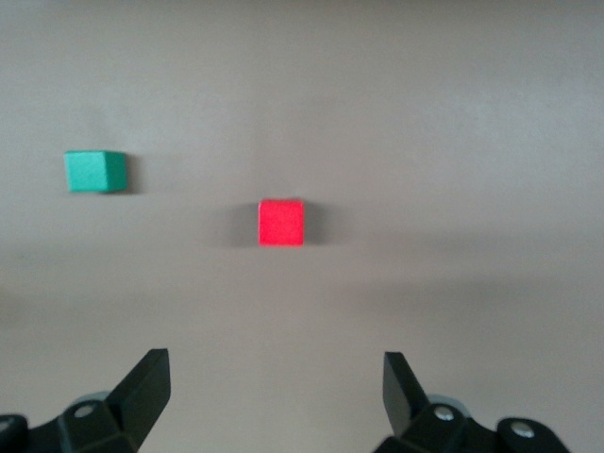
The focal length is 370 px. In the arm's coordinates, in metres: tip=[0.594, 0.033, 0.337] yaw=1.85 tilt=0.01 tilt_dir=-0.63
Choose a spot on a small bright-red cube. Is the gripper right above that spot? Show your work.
Small bright-red cube: at (279, 216)
Spot straight below the gripper: (296, 240)
Gap right in the image ≈ -0.018 m
Gap up in the image ≈ 0.039 m
Image right, in the arm's axes = (cos(yaw), sin(yaw)) = (cos(1.85), sin(1.85)) = (-0.276, 0.961)
Image up, in the arm's axes = (-sin(yaw), cos(yaw)) = (-0.961, -0.276)
Move = gap right * image right + gap up * image up = -0.018 * (-0.276, 0.961) + 0.039 * (-0.961, -0.276) = (-0.033, -0.028) m
New position = tip + move = (0.594, 0.033) + (-0.033, -0.028) = (0.561, 0.005) m
Distance to move = sqrt((-0.033)^2 + (-0.028)^2) = 0.043 m
Lined up (within 0.02 m)? 0.043 >= 0.02, so no
